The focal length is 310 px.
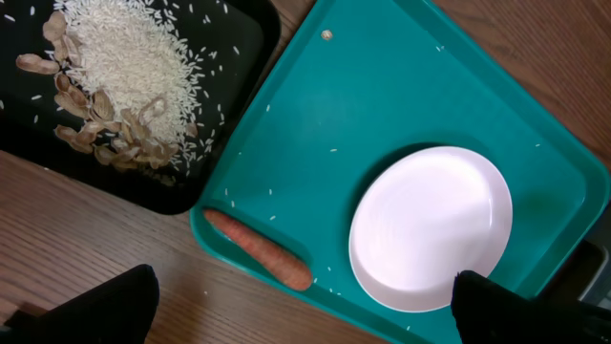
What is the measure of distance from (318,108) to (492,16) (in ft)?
0.64

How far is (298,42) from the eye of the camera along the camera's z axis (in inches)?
10.29

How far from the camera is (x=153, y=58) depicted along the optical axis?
25.2 cm

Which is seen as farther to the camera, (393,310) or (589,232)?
(589,232)

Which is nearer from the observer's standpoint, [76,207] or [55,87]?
[55,87]

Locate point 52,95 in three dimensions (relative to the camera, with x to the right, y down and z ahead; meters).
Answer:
(-0.204, -0.062, 0.246)

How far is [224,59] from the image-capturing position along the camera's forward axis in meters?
0.26

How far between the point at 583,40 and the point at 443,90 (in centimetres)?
16.9

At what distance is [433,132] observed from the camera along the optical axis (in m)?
0.32

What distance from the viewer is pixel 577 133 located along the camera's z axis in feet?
1.16

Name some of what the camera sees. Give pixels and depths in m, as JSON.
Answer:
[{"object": "black tray", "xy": [191, 195], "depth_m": 0.280}]

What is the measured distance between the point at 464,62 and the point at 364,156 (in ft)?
0.44

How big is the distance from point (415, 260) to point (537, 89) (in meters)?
0.23

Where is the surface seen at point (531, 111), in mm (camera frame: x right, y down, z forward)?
(235, -64, 321)

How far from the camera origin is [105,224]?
280 mm

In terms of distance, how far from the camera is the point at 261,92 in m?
0.26

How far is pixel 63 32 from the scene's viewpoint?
0.777ft

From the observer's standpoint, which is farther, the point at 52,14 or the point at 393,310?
the point at 393,310
